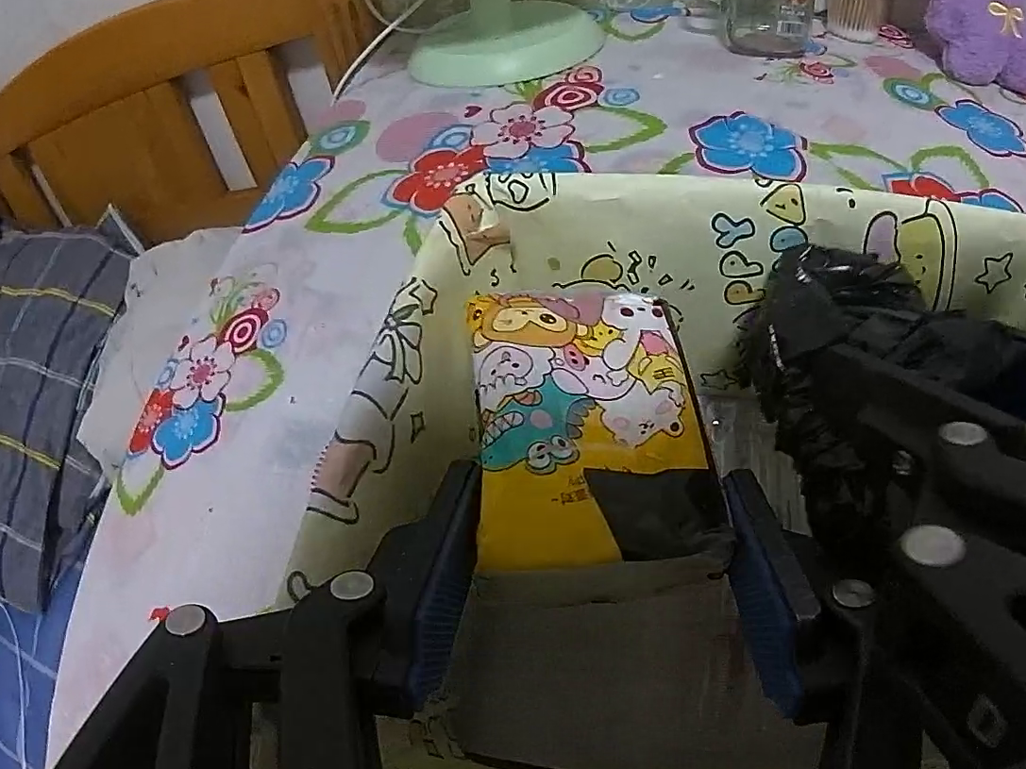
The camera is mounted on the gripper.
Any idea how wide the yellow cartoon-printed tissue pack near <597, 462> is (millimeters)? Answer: 44 mm
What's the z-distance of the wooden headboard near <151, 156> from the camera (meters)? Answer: 0.608 m
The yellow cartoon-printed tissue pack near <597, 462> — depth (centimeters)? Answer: 10.5 cm
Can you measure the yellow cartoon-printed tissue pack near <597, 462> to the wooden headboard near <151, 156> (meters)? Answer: 0.839 m
